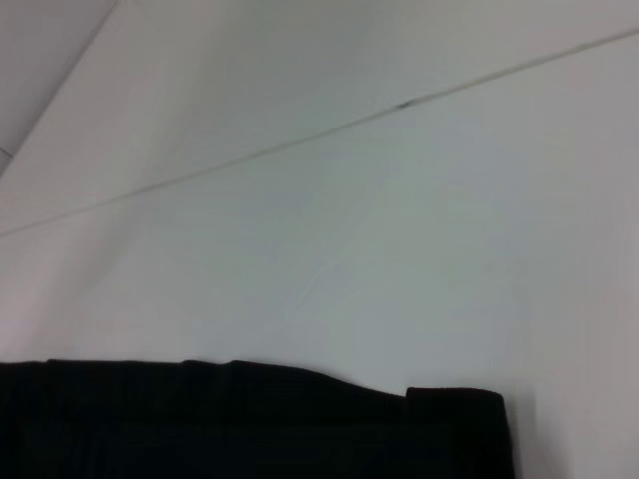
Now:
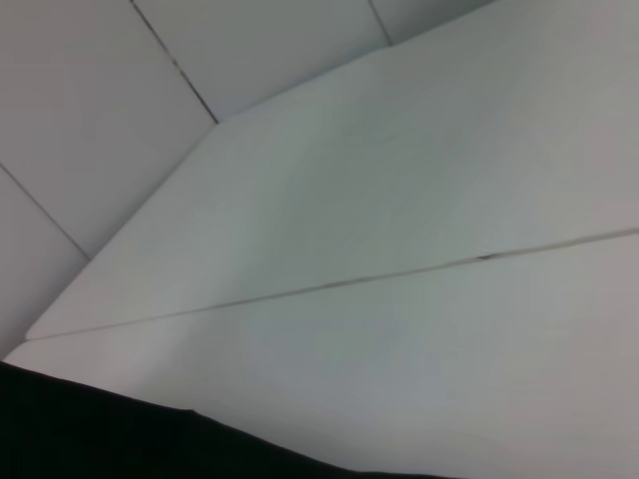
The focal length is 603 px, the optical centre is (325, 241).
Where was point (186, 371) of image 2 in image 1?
[123, 256]
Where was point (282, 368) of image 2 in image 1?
[215, 241]
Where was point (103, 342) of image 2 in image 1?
[37, 238]
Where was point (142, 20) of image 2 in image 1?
out of view
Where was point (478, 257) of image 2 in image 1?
[395, 107]
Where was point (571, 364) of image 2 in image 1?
[481, 200]
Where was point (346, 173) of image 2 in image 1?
[262, 32]
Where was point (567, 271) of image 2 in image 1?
[478, 110]
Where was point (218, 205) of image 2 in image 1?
[133, 82]
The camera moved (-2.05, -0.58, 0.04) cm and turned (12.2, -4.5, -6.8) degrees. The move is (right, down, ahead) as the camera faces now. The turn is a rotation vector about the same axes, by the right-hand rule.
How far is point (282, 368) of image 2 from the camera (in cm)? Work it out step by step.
In image 1: (215, 241)
Lens distortion: small
Without the rotation = (215, 241) rotated by (-12.2, 4.5, 6.8) degrees = (255, 360)
Disparity in x = 255 - 282 = -27 px
Pixels from centre = 255 - 325 = -70 px
Depth = (focal length · move right - pixels from centre · move ahead) / disparity = (603 · (-2.05) - (-70) · 0.04) / (-27) = (-1236.15 - (-2.8)) / (-27) = -1233.35 / (-27) = 45.7 cm
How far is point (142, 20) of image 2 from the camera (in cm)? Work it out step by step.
In image 1: out of view, so can't triangulate
Estimated depth ≈ 109.3 cm
